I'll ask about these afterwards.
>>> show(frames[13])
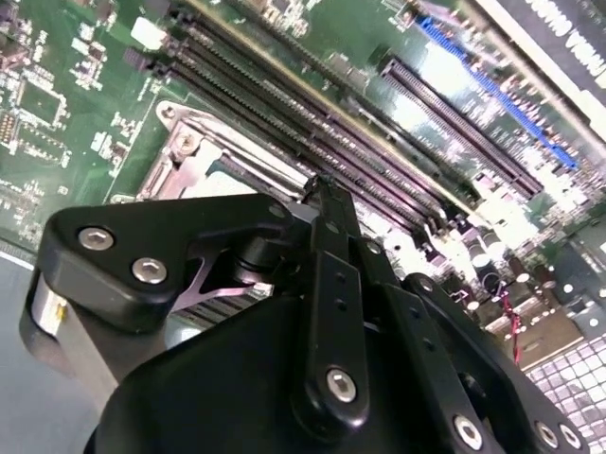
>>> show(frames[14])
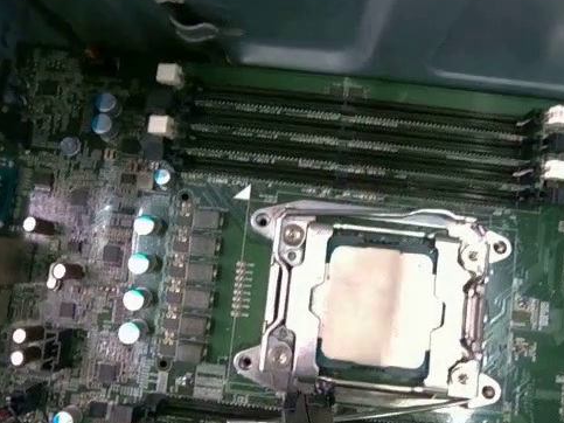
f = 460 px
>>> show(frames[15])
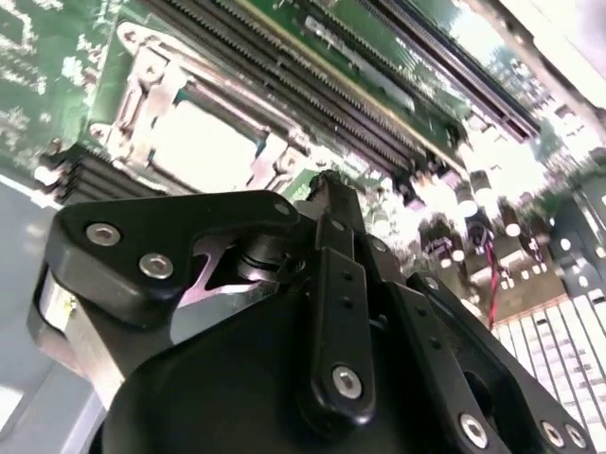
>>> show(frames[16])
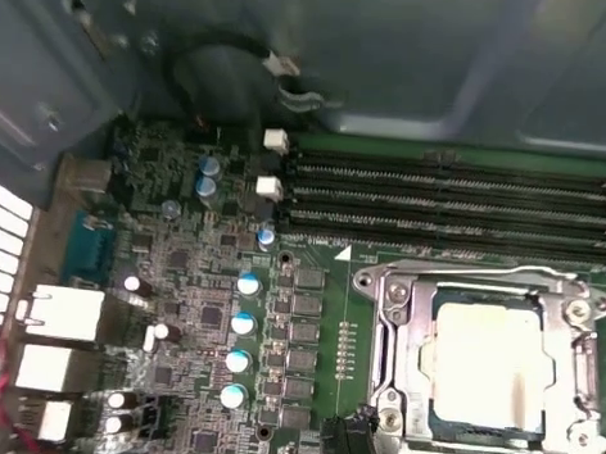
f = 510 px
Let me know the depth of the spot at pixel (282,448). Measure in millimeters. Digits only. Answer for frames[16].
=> 185
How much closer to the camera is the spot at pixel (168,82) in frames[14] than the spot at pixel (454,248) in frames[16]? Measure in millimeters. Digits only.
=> 28
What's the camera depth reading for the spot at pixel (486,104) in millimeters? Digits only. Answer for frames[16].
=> 192
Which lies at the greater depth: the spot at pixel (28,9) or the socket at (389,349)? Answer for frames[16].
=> socket at (389,349)
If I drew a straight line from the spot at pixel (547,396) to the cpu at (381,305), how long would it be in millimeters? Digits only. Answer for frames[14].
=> 75
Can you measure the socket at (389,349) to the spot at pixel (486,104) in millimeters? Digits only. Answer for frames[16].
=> 100
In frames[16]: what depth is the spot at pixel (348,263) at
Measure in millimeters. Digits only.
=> 206
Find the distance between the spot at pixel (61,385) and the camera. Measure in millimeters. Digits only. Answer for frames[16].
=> 167
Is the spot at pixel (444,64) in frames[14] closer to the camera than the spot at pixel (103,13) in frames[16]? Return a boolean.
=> false
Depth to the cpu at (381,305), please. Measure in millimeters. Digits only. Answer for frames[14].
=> 174
